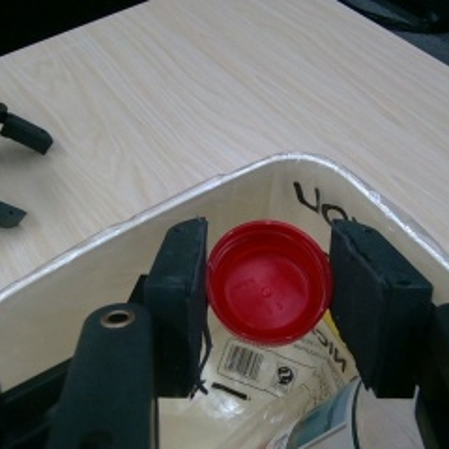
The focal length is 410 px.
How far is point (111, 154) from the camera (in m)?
0.366
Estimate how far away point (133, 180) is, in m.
0.350
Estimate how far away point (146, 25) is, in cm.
47.9
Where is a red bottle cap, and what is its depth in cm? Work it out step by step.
Location: (268, 281)
Endpoints: (269, 221), (269, 345)
Size in pixels = 345 − 221 = 124 px
Actual size ≈ 2.8 cm
Depth = focal length × actual size / size in pixels = 410 × 2.8 / 124 = 9.3 cm
